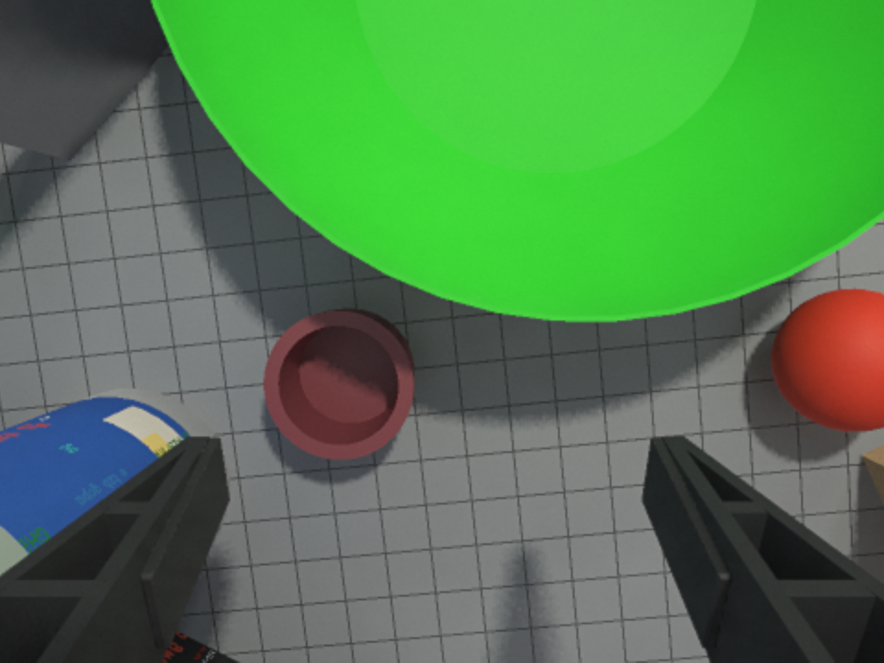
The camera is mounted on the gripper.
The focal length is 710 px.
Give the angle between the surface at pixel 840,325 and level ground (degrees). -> 50
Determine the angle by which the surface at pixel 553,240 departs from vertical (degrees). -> 38
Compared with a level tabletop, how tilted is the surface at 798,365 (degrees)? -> 67
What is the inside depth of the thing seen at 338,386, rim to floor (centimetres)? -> 2.4
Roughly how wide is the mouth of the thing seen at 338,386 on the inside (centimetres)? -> 3.6
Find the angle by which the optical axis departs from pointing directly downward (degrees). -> 6
